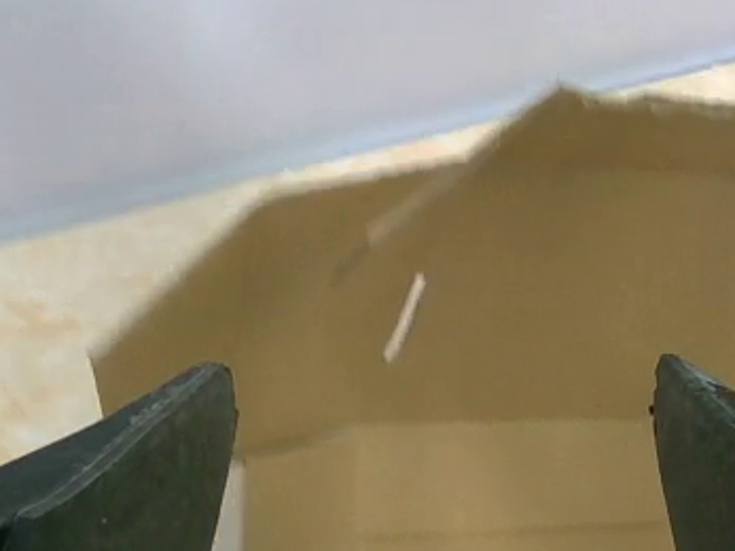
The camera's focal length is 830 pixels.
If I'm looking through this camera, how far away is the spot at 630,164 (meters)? 0.226
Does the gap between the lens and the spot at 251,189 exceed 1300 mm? nope
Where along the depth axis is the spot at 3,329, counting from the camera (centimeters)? 54.5
